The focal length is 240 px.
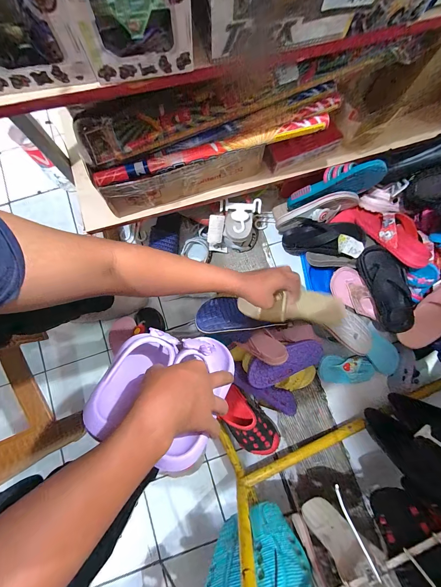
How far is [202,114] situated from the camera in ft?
1.43

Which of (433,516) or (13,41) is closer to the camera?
(13,41)

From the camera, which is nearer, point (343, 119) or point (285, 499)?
point (343, 119)

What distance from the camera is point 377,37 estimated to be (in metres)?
0.33

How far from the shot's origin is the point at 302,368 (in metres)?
0.62

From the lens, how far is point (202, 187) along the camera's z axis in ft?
1.89

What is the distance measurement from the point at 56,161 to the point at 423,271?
0.89 m

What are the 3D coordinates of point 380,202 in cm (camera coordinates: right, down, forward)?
(40.9, -23.4, 61.8)

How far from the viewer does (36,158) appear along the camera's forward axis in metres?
0.67

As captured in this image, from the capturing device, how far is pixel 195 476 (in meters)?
0.69

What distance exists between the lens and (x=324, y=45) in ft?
1.04

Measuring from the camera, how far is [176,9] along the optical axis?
9.47 inches

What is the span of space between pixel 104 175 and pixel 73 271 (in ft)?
0.89

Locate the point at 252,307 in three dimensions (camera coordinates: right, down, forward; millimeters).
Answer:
(73, 32, 550)

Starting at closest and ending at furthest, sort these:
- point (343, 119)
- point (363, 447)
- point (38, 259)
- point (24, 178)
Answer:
point (38, 259) → point (343, 119) → point (363, 447) → point (24, 178)

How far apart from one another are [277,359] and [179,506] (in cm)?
52.9

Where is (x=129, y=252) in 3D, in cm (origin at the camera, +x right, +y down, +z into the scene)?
(-13.2, -6.0, 35.0)

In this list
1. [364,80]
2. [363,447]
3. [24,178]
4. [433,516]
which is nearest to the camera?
[433,516]

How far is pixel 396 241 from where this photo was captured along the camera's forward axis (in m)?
0.55

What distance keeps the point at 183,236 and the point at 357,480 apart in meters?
0.87

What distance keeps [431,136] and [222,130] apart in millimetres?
549

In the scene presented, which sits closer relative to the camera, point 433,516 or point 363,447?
point 433,516

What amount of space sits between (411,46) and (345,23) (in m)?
0.27
